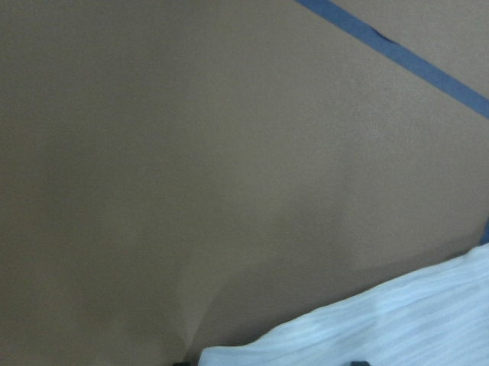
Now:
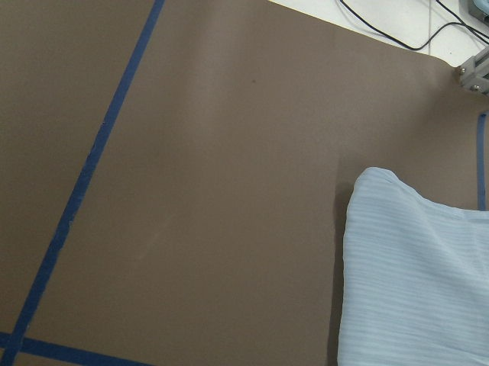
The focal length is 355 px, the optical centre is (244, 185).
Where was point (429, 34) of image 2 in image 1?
out of view
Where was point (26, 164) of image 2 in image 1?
out of view
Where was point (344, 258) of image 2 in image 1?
out of view
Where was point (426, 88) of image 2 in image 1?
out of view
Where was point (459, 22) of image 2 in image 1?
out of view
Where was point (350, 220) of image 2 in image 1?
out of view
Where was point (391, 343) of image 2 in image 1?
out of view
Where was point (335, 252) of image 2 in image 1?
out of view
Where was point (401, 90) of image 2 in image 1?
out of view
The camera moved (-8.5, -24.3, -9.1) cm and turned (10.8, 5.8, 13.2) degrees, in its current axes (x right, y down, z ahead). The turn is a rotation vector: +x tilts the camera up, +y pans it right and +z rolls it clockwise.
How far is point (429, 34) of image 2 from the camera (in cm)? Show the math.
Match in image 1: out of view, so can't triangulate
Depth ~ 61.6 cm
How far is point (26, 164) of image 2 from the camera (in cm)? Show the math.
Match in image 1: out of view, so can't triangulate
Depth ~ 29.6 cm
